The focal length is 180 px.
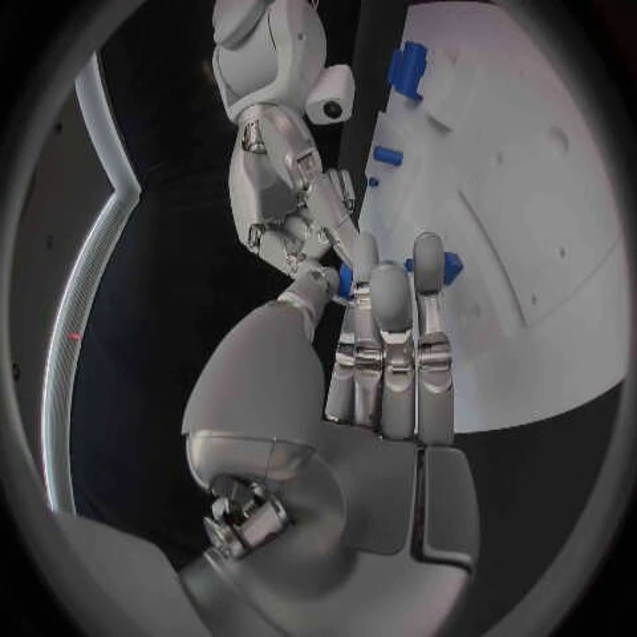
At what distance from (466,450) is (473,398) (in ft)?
0.148

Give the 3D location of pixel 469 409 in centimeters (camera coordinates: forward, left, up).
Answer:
(12.2, -13.2, -6.4)

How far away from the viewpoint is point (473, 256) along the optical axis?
114mm

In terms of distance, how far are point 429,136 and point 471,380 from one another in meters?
0.205

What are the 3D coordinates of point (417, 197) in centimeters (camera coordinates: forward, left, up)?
(17.6, -11.3, 11.5)

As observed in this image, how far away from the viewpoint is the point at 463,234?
0.397ft

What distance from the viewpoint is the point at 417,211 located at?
0.181m

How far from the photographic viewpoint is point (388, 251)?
0.855 ft

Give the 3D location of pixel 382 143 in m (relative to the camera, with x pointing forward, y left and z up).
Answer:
(0.230, -0.101, 0.228)

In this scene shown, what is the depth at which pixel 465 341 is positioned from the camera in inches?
5.04

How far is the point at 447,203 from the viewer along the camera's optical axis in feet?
0.437

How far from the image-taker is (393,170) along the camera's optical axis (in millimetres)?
216

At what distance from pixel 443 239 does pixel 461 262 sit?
0.105 feet

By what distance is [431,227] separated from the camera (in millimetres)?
161

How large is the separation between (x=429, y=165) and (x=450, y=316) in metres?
0.132

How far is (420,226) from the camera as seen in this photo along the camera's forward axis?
179mm

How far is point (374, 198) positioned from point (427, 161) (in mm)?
137
